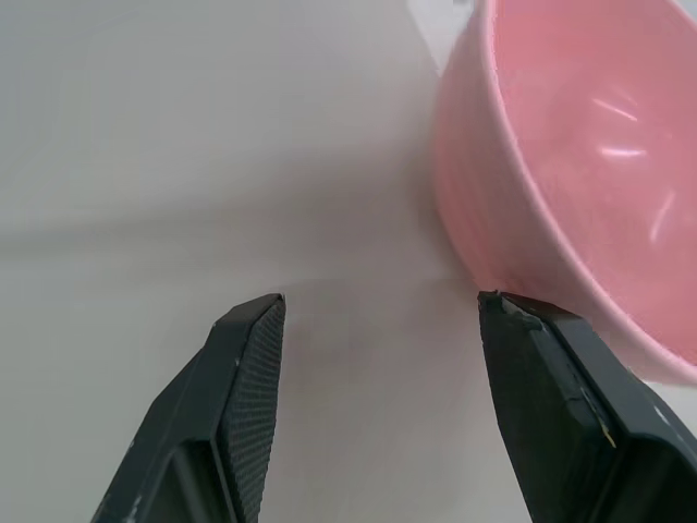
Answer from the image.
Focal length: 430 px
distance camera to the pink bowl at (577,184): 6.1 in
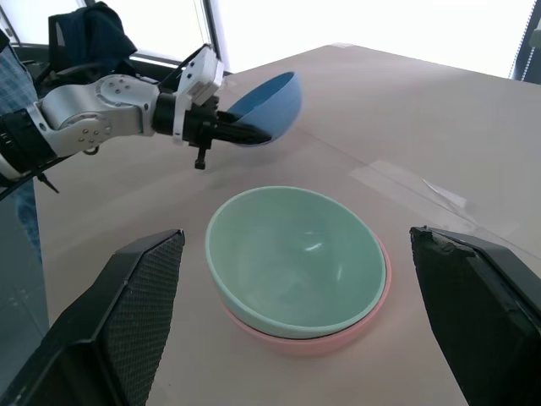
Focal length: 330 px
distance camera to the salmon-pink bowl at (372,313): 8.7 in
